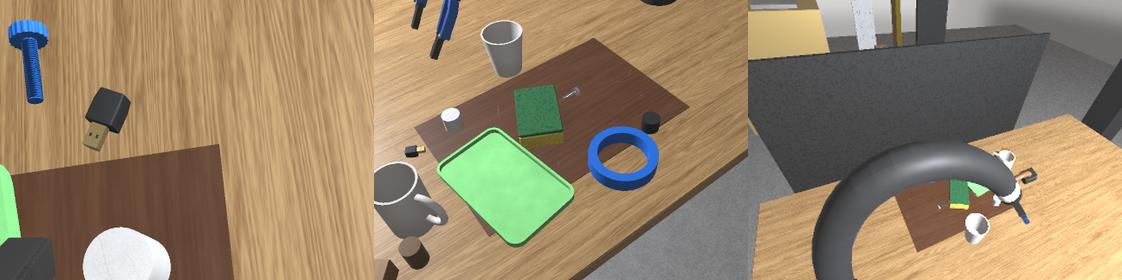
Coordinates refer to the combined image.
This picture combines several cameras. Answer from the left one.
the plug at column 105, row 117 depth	10.5 inches
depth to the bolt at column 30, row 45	11.4 inches
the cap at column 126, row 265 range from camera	8.8 inches
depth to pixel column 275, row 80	10.6 inches
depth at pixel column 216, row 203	10.0 inches
